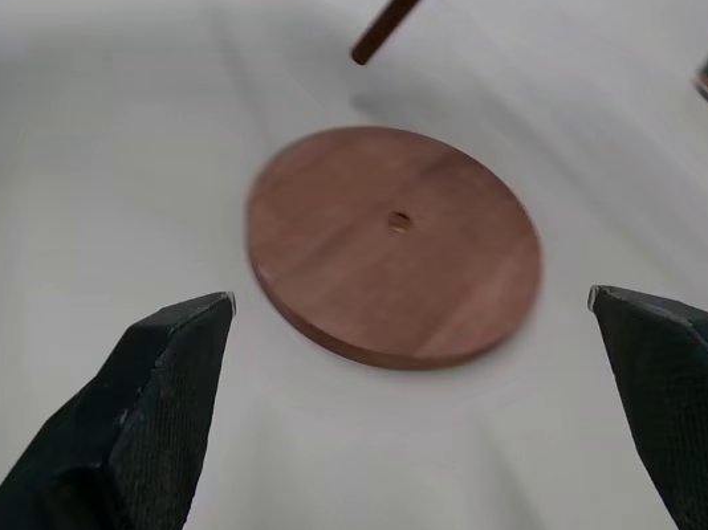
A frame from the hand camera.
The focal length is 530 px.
<question>Now find how far the surface at (594, 206) is from the surface at (273, 215). Give it in millimetres. Reply in plain English.</question>
<answer>The segment joining the surface at (273, 215) and the surface at (594, 206) has a length of 185 mm.</answer>
<question>Which lies at the greater depth: the surface at (122, 358) or the surface at (529, 319)? Reply in plain English.</question>
<answer>Between the surface at (122, 358) and the surface at (529, 319), the one lying at greater depth is the surface at (529, 319).</answer>
<question>Does the surface at (273, 215) lie beyond 500 mm of the camera?</question>
<answer>No</answer>
<question>How far back from the surface at (345, 146) is the surface at (508, 113) along the optical axis? Give it in millimetres. Reply in plain English.</question>
<answer>The extra depth of the surface at (508, 113) over the surface at (345, 146) is 67 mm.</answer>
